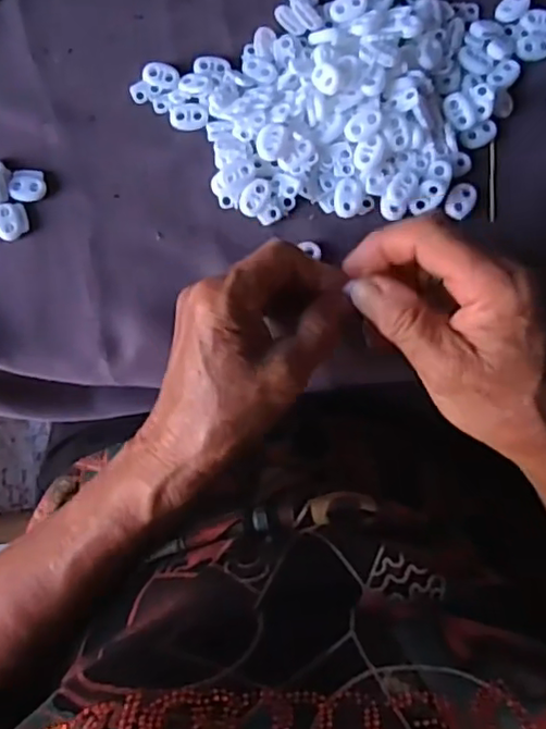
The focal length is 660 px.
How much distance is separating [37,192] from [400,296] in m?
0.213

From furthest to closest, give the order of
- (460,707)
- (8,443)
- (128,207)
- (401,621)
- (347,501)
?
(8,443) > (128,207) > (347,501) > (401,621) > (460,707)

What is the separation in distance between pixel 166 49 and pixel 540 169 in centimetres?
23.3

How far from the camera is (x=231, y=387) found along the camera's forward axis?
0.279 metres

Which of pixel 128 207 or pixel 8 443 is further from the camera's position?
pixel 8 443

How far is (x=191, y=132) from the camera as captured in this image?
37.8 cm

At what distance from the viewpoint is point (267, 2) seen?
0.394m

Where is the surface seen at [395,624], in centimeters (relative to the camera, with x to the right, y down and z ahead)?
(4.5, 9.9, 27.4)

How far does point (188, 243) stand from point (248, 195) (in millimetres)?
44

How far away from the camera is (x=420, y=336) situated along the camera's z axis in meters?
0.293

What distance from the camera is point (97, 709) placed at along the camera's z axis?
22.9cm

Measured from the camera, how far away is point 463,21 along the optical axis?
40.6 centimetres

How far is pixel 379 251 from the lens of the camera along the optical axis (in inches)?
11.80

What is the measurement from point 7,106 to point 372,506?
30.6cm

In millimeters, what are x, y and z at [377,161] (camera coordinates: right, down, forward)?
(58, -116, 379)

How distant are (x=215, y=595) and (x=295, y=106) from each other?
0.263m

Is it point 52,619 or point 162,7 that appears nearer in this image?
point 52,619

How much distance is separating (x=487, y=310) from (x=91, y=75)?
10.48 inches

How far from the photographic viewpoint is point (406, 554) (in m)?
0.308

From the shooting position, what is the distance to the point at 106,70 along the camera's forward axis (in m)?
0.379

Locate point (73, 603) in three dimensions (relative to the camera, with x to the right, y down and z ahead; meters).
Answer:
(-0.092, 0.108, 0.300)

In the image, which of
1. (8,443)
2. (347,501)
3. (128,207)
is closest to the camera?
(347,501)

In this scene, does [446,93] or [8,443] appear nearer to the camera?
[446,93]
